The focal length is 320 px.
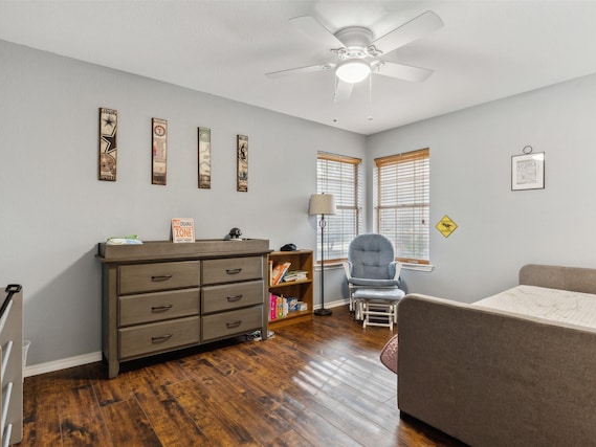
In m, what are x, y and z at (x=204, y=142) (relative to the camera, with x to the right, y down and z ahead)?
(-0.99, -0.85, 3.40)

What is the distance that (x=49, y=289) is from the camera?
8.55ft

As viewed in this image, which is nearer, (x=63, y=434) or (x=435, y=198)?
(x=63, y=434)

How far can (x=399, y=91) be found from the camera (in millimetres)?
3355

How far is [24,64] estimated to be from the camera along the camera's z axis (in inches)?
98.8

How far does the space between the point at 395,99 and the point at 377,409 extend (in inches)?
120

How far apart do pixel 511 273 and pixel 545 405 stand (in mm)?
2458

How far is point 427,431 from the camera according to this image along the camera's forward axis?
1.86m

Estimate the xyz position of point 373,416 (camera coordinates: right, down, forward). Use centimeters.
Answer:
(47, 120, 200)

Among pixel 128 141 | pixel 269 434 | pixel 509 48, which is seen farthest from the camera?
pixel 128 141

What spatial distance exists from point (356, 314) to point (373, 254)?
2.73 feet

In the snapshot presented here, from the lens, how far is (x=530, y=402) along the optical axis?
142cm

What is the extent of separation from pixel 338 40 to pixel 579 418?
2.40m

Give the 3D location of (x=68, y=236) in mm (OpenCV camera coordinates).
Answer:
(-1907, 105, 2671)

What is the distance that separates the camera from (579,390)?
1.30 meters

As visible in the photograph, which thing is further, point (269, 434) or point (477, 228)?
point (477, 228)

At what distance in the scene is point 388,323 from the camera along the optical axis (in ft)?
12.7

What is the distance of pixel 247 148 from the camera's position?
12.3 ft

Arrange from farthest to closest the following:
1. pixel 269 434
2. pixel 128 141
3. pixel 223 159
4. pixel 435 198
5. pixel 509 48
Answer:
1. pixel 435 198
2. pixel 223 159
3. pixel 128 141
4. pixel 509 48
5. pixel 269 434

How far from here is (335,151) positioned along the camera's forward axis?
4669 mm

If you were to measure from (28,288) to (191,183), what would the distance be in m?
1.59

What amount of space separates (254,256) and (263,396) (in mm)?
1344

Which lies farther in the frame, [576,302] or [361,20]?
[576,302]
